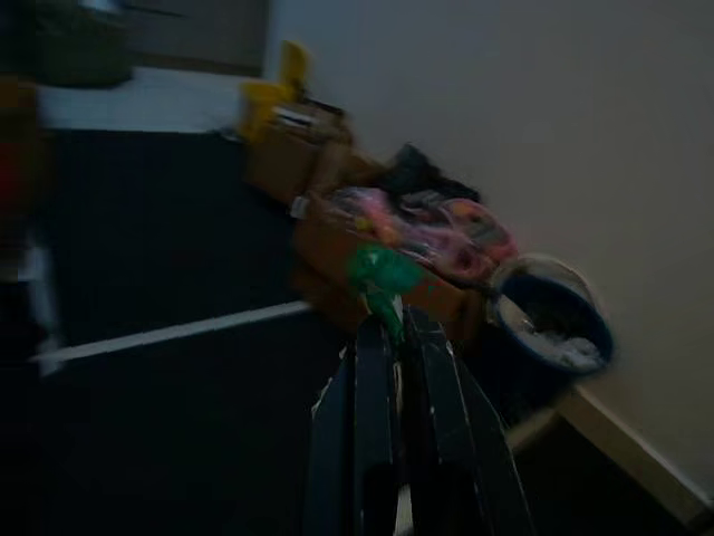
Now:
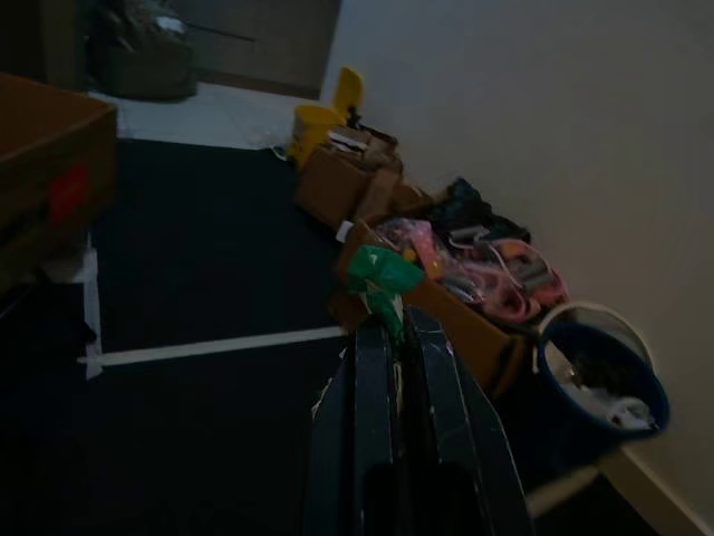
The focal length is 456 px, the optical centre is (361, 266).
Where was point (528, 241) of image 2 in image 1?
[477, 200]
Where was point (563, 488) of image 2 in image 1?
[525, 429]
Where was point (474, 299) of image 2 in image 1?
[429, 260]
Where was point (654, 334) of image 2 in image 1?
[597, 277]
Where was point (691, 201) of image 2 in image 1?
[622, 149]
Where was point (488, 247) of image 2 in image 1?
[438, 209]
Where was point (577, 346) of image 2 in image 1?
[529, 296]
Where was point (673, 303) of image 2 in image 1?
[612, 246]
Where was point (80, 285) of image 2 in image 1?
[24, 283]
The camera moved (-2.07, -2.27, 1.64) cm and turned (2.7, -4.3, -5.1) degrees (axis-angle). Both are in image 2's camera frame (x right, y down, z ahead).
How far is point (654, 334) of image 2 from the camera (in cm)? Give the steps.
Match in image 1: (597, 277)
Lens distortion: small
Corrected for the turn = (597, 277) rotated by (-2.7, 4.3, 5.1) degrees = (640, 323)
Shift in x = 640 - 654 = -14 px
Pixels from centre = 640 - 361 = 279 px
Depth = (focal length * move right - pixels from centre * move ahead) / shift = (456 * (-2.07) - 279 * 1.64) / (-14) = (-943.92 - 457.56) / (-14) = -1401.48 / (-14) = 100.1 cm
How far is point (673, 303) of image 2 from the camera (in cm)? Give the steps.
Match in image 1: (612, 246)
Lens distortion: small
Corrected for the turn = (612, 246) rotated by (-2.7, 4.3, 5.1) degrees = (658, 292)
Shift in x = 658 - 673 = -15 px
Pixels from centre = 658 - 361 = 297 px
Depth = (focal length * move right - pixels from centre * move ahead) / shift = (456 * (-2.07) - 297 * 1.64) / (-15) = (-943.92 - 487.08) / (-15) = -1431 / (-15) = 95.4 cm
